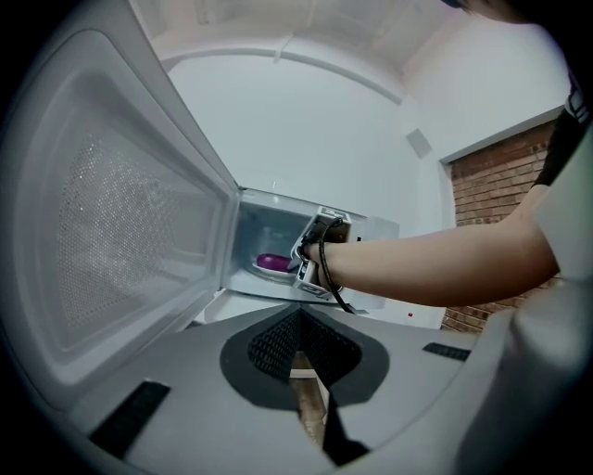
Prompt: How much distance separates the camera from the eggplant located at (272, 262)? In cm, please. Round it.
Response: 37cm

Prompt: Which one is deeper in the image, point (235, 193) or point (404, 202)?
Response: point (404, 202)

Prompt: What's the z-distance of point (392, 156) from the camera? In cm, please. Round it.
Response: 80cm

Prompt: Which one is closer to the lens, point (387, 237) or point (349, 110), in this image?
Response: point (387, 237)

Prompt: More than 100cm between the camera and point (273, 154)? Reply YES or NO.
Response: NO

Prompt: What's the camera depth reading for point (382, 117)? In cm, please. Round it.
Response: 82cm

